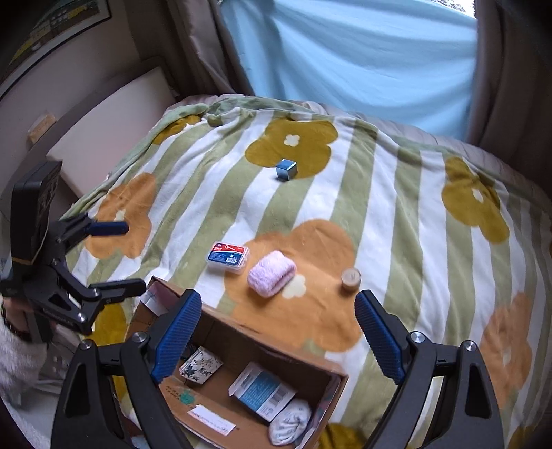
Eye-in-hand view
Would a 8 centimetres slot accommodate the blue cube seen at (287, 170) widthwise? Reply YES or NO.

YES

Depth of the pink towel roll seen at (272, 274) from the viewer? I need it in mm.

The depth of the pink towel roll seen at (272, 274) is 332 millimetres.

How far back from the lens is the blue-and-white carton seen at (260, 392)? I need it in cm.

From the lens, the blue-and-white carton seen at (260, 392) is about 24.9 centimetres away.

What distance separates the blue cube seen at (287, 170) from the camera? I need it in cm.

The blue cube seen at (287, 170) appears at a camera distance of 47.7 centimetres.

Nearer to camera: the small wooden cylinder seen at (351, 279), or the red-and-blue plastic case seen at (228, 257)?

In the depth comparison of the small wooden cylinder seen at (351, 279) and the red-and-blue plastic case seen at (228, 257), the closer one is the small wooden cylinder.

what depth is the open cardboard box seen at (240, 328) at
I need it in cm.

Looking through the camera, the open cardboard box seen at (240, 328) is about 24.5 centimetres away.

